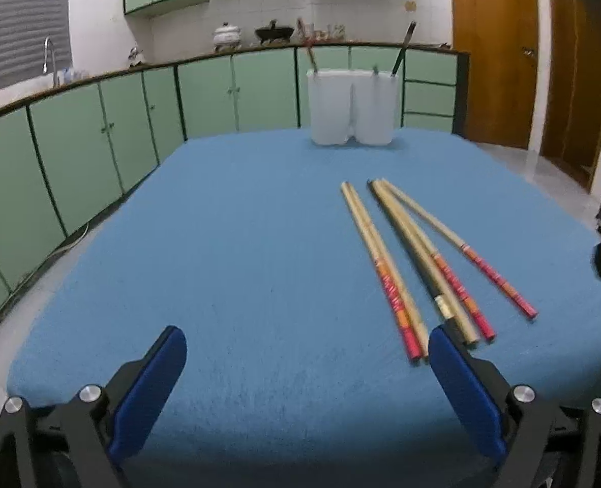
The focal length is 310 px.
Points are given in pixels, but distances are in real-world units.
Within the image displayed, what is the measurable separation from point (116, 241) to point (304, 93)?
204.0cm

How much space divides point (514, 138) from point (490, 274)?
3.050 meters

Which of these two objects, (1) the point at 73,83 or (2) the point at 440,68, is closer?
(1) the point at 73,83

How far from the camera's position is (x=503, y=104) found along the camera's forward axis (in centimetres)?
221.2

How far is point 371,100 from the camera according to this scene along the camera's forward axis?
1.527 ft

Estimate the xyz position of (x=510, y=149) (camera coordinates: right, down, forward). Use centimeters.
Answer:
(194.6, -88.7, 232.8)

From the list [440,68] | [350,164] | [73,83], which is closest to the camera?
[350,164]

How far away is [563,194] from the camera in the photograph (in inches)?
59.58

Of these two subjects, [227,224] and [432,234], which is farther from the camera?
[227,224]

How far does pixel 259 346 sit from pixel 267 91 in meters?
2.211

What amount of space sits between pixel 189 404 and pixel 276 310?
0.084 metres

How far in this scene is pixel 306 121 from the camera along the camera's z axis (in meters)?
2.141

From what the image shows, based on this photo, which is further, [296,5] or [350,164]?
[296,5]

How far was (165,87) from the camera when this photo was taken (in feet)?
6.384

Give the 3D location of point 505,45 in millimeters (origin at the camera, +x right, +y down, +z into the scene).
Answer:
(1795, -1767, 1896)

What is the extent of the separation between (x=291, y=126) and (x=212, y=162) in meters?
1.865

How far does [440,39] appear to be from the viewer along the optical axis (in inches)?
79.87

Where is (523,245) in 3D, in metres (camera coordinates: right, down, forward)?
(0.213, 0.001, 0.243)

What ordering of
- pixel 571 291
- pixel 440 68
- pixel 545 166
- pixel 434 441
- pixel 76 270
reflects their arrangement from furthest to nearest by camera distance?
pixel 545 166 > pixel 440 68 > pixel 76 270 > pixel 571 291 > pixel 434 441

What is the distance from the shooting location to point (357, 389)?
0.489 ft

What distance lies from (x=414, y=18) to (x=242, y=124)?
5.583 feet

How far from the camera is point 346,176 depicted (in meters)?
0.387

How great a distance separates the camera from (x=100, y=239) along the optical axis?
29.5 centimetres
